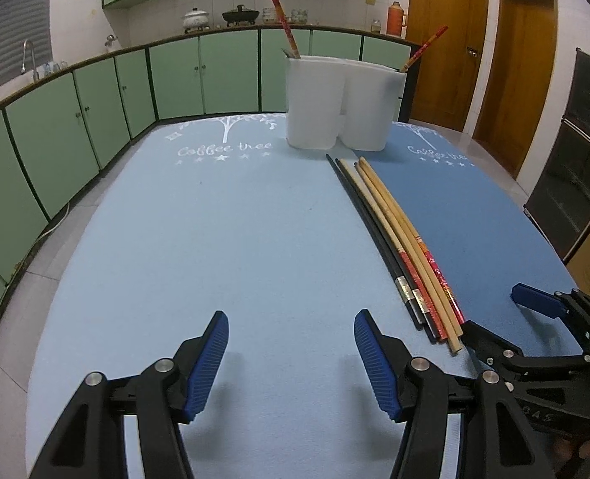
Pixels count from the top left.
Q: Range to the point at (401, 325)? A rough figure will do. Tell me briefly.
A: About 15 cm.
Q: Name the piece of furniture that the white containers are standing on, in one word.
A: Table
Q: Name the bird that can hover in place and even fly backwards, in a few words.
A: The hummingbird
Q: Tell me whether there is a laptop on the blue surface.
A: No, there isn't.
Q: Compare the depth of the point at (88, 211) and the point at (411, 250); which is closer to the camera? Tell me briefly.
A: That would be the point at (411, 250).
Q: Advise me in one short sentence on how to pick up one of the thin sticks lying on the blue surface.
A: Grip one stick gently around its middle and lift it straight up so the others don't roll.
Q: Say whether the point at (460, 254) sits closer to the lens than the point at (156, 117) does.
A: Yes.
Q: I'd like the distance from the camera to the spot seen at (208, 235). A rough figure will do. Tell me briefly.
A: The spot seen at (208, 235) sits about 20 cm away.
